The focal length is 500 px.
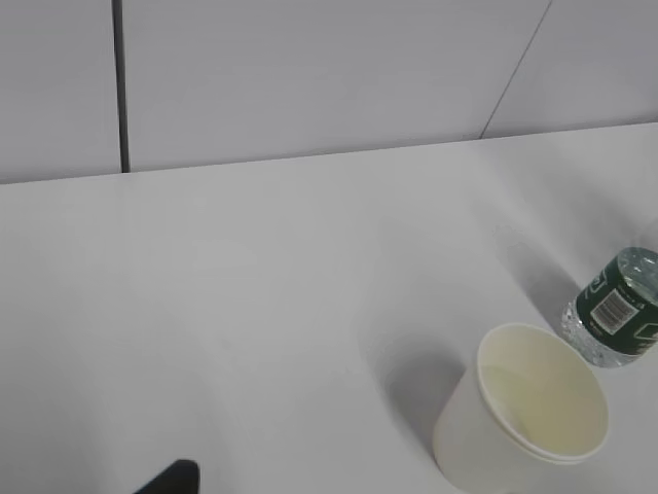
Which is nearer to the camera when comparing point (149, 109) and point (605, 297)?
point (605, 297)

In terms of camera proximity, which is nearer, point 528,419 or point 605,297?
point 528,419

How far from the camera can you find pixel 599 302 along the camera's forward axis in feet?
1.19

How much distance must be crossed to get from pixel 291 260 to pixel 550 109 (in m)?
0.42

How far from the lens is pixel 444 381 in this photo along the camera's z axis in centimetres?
34.9

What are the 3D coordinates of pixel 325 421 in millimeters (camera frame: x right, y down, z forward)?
(-3, 117, 309)

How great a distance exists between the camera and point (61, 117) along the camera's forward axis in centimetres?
36.9

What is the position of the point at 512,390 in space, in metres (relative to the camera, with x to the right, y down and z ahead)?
(0.114, 0.100, 0.317)

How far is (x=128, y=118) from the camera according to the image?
1.283 ft

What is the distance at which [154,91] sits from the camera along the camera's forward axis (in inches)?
15.10

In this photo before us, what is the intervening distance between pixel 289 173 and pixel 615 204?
0.36m

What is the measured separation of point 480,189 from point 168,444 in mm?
379

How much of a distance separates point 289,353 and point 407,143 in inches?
11.91

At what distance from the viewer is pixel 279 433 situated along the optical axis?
29.8 cm

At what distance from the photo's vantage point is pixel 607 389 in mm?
376

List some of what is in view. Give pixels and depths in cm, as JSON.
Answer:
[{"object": "cup", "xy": [524, 422], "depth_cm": 31.9}]

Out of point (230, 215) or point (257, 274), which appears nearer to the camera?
point (257, 274)

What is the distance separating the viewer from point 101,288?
33.9cm
